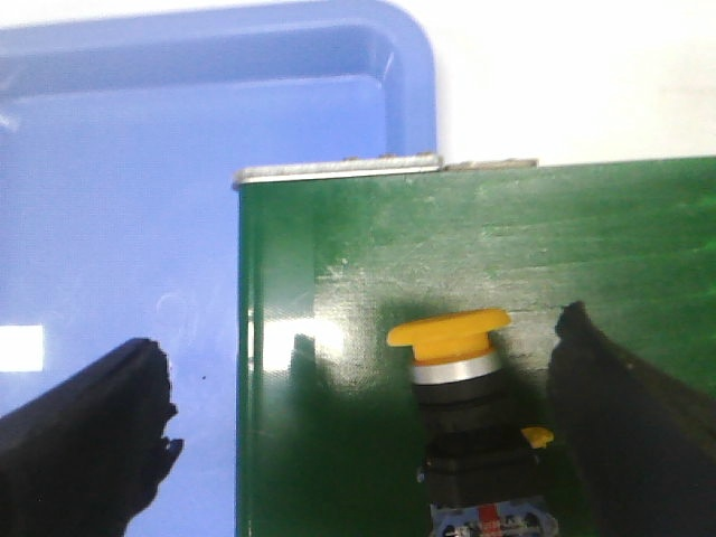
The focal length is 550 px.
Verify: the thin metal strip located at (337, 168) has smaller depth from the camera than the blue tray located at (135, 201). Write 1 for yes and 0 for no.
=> 1
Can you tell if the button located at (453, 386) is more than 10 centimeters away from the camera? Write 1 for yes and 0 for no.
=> 1
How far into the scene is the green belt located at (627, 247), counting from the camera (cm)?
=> Roughly 19.1 centimeters.
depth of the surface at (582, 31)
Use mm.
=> Looks like 264 millimeters.
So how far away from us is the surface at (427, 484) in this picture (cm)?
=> The depth is 16.9 centimeters.
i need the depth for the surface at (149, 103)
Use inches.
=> The depth is 11.4 inches.
